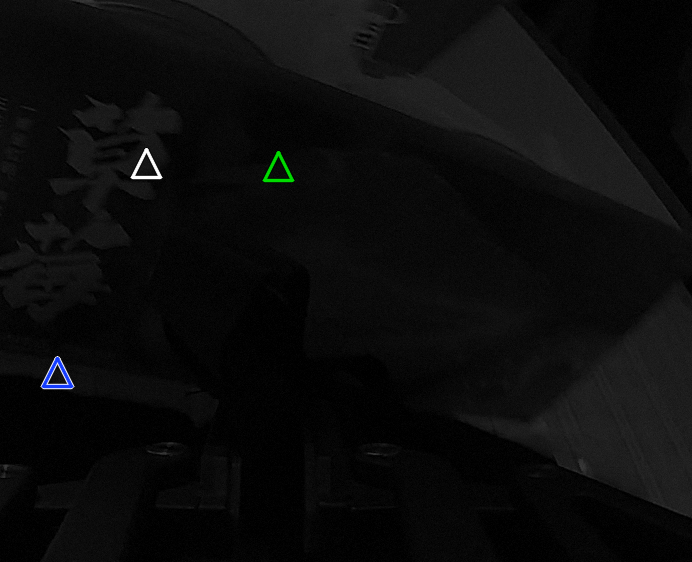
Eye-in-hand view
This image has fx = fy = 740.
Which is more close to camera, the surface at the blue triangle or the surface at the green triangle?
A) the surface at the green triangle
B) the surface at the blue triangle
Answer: A
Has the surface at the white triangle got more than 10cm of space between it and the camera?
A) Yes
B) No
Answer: A
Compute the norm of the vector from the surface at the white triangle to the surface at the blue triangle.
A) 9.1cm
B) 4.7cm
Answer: A
